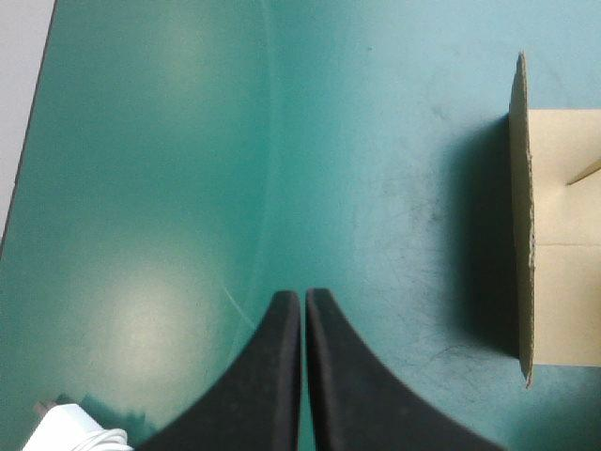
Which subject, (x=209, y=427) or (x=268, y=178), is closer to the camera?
(x=209, y=427)

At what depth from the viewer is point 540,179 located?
0.333 metres

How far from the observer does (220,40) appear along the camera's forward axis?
1.224ft

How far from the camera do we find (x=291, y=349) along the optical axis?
0.293 feet

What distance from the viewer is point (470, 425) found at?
0.311m

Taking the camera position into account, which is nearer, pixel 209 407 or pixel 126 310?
pixel 209 407

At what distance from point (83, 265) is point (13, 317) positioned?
2.49 inches

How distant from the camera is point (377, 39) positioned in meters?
0.362

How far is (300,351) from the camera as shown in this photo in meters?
0.106

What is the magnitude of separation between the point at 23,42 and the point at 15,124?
71 mm

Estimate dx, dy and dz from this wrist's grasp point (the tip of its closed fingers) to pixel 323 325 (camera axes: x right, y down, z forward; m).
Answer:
(0.004, -0.006, -0.025)

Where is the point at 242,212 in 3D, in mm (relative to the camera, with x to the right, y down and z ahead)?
(-41, 8, 348)

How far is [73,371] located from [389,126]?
0.958 ft

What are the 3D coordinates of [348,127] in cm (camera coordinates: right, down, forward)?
(3.9, -5.7, 35.2)

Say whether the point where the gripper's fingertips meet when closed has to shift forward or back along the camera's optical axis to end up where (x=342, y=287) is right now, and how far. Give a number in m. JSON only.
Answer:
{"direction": "forward", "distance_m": 0.213}

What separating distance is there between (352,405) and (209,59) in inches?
13.53

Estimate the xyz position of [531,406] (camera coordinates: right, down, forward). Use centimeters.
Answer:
(15.5, 13.5, 31.0)

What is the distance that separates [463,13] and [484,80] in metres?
0.056

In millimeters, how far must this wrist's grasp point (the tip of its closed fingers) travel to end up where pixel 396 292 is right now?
223

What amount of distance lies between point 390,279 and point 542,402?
0.409 feet

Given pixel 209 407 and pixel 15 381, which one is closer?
pixel 209 407

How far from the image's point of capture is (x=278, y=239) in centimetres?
34.3

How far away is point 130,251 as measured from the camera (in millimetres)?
350

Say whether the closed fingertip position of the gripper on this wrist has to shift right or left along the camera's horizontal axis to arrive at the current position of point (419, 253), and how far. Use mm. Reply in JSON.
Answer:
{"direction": "right", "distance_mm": 86}

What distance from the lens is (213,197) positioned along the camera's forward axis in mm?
353
